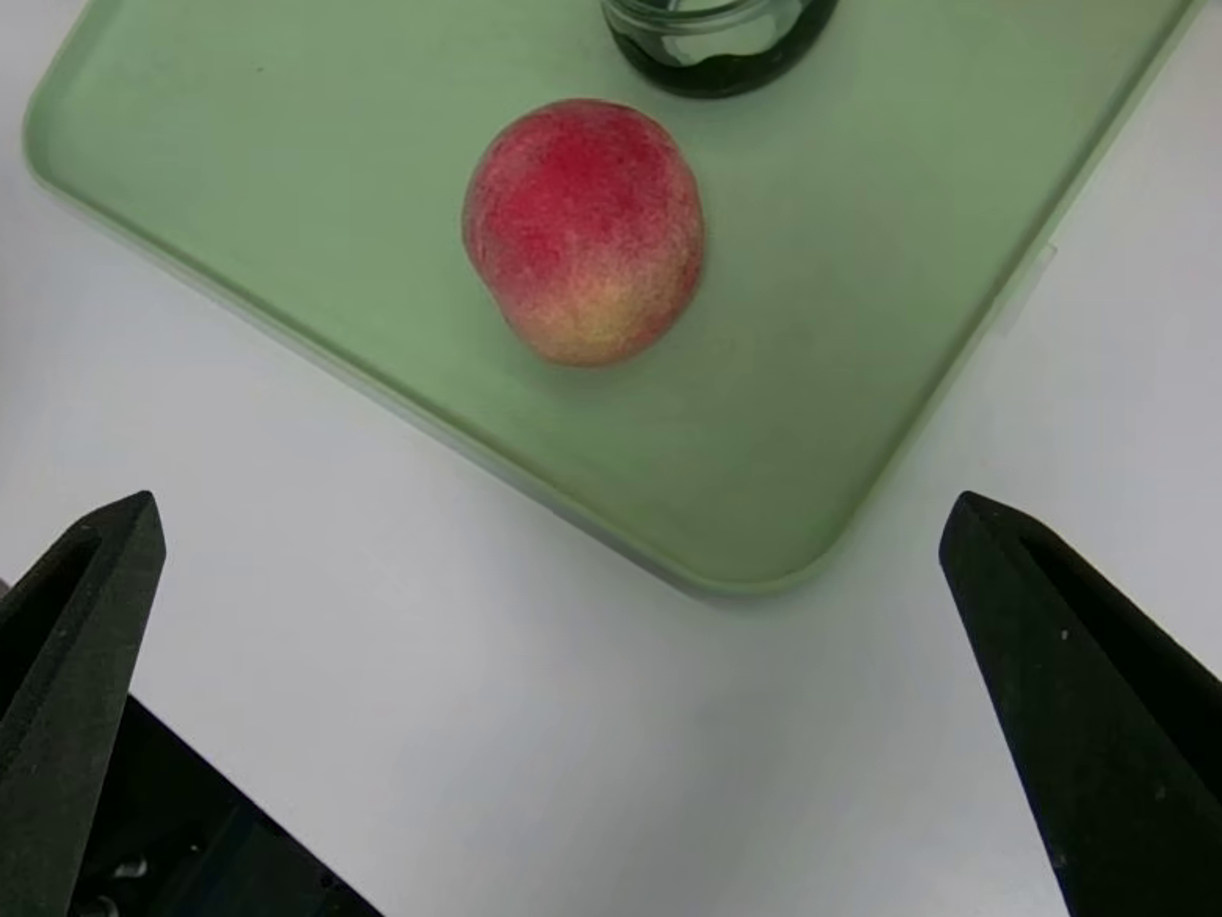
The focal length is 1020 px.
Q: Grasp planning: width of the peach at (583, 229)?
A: ~0.067 m
